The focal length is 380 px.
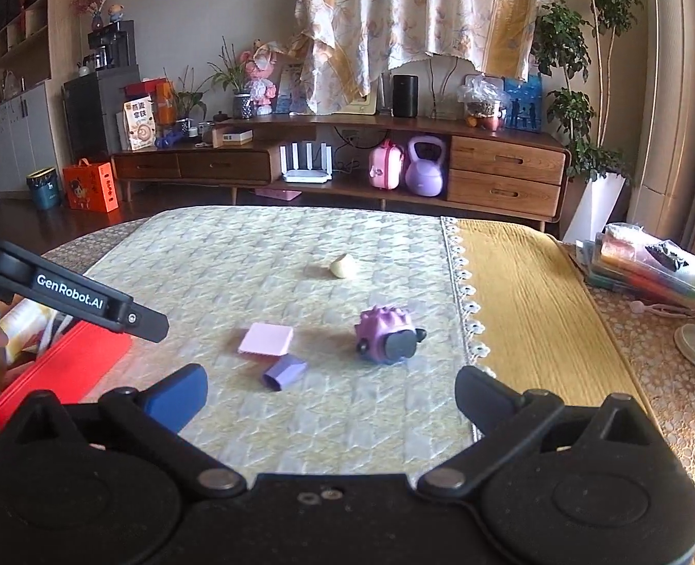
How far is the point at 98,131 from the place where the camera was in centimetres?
195.7

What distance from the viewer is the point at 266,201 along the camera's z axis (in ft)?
6.79

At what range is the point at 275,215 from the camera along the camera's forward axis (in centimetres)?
63.6

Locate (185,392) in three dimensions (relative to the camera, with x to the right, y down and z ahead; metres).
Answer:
(-0.048, 0.033, 0.104)

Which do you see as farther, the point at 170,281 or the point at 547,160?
the point at 547,160

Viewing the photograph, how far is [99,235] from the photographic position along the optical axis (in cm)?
61.0

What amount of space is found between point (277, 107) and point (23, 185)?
257.5cm

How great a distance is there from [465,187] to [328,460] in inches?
59.74

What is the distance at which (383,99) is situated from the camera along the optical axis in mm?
1737

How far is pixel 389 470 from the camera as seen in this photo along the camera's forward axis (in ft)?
0.81

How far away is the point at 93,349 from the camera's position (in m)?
0.30

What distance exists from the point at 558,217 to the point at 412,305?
141.9 centimetres

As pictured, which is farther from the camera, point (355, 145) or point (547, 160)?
point (355, 145)

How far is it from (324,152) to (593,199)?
1.30 m

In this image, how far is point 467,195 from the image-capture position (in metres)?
1.58

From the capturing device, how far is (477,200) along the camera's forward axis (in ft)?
5.19

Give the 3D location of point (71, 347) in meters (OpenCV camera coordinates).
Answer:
(-0.241, 0.058, 0.270)

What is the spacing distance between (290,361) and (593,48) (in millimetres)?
1792

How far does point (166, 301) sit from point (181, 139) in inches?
77.79

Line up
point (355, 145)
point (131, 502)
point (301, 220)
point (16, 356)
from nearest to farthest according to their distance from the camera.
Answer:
1. point (131, 502)
2. point (16, 356)
3. point (301, 220)
4. point (355, 145)

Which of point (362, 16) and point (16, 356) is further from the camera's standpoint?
point (362, 16)

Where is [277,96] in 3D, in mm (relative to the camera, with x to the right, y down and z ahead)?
(-373, -1017, 1902)

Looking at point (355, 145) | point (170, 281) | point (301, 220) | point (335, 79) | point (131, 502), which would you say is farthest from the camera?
point (355, 145)
